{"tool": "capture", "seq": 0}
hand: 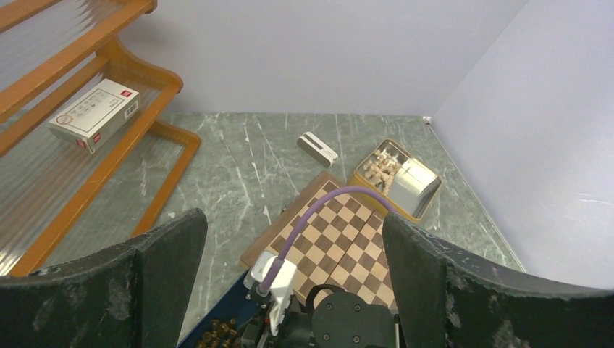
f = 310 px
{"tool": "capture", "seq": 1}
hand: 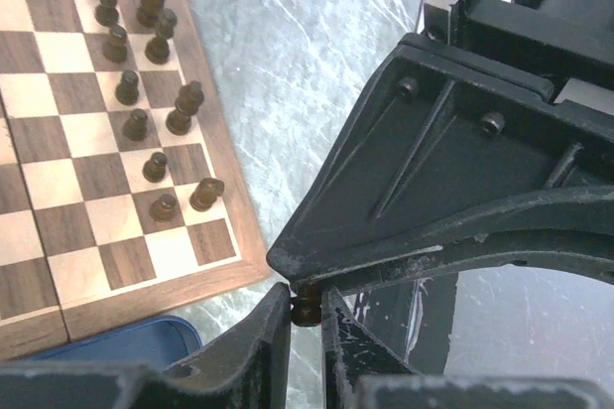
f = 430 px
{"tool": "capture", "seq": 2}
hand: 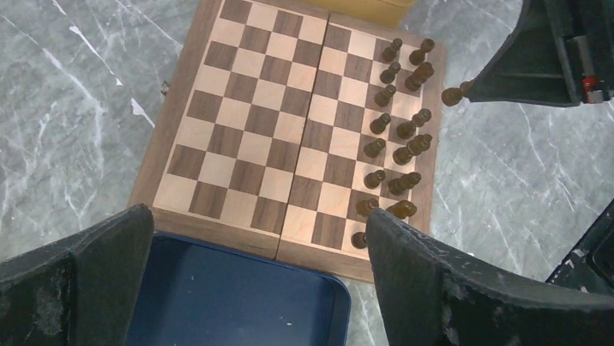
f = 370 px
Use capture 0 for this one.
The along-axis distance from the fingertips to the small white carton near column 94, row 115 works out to 249 millimetres.
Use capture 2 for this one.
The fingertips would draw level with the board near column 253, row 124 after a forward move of 191 millimetres.
